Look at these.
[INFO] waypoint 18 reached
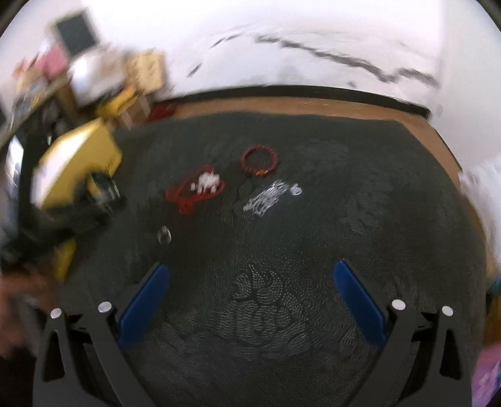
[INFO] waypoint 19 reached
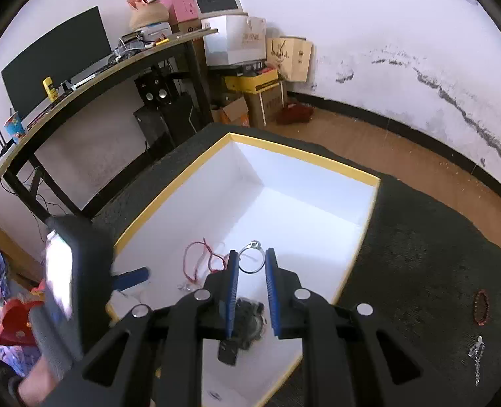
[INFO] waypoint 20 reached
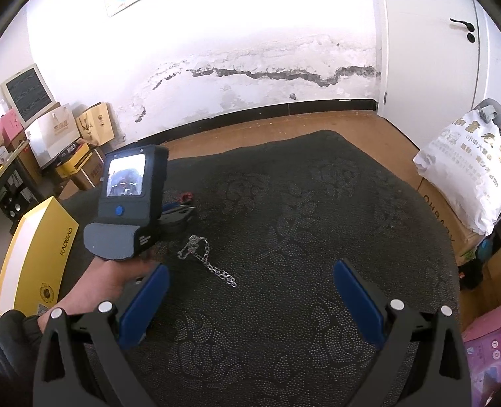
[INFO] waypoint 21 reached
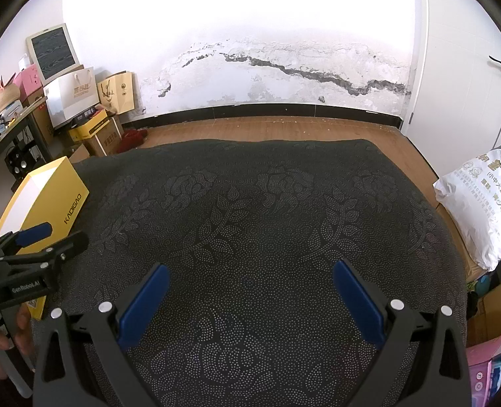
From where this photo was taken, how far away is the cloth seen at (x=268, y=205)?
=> About 290 mm.
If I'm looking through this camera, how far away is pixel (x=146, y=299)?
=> About 76 mm.
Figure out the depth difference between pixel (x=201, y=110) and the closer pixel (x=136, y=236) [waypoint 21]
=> About 1196 mm.
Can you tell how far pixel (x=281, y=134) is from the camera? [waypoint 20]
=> About 1306 mm.
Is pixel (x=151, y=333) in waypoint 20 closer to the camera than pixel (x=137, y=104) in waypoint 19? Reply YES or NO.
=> YES.
